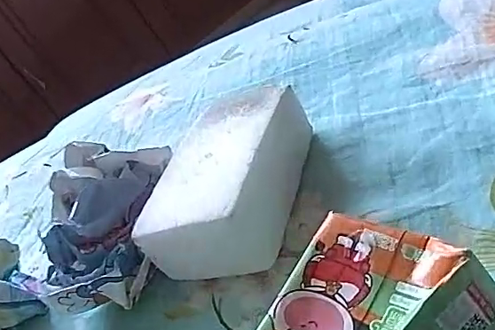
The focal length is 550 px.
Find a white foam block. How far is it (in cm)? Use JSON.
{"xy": [213, 216], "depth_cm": 16.5}
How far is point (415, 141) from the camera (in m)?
0.192
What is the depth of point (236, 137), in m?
0.192
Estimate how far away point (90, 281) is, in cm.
17.9
